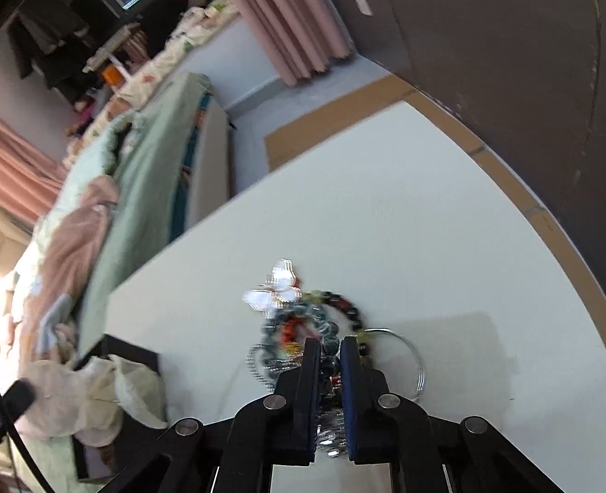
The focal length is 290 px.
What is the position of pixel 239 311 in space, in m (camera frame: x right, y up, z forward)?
(-0.047, -0.046, 0.200)

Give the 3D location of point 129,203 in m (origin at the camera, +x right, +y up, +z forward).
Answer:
(-0.366, 0.097, 0.515)

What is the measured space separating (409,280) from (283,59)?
4.846 feet

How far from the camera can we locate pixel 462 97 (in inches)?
26.03

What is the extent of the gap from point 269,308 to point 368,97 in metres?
1.14

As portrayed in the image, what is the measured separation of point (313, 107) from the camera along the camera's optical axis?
122.4 cm

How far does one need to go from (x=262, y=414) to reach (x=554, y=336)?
13.3 cm

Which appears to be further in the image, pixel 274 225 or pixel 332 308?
pixel 274 225

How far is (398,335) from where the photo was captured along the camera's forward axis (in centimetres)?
13.5

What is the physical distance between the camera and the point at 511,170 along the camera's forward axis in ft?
1.95

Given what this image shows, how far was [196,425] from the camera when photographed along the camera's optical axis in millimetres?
66

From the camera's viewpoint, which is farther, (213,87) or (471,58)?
(213,87)

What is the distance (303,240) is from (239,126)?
1.52m

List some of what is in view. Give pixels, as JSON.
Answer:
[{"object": "bracelet", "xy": [331, 348]}]

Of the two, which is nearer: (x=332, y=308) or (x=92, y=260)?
(x=332, y=308)

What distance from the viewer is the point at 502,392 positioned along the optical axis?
0.307 ft

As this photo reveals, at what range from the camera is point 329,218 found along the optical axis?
0.659 feet

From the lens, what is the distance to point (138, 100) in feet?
4.26
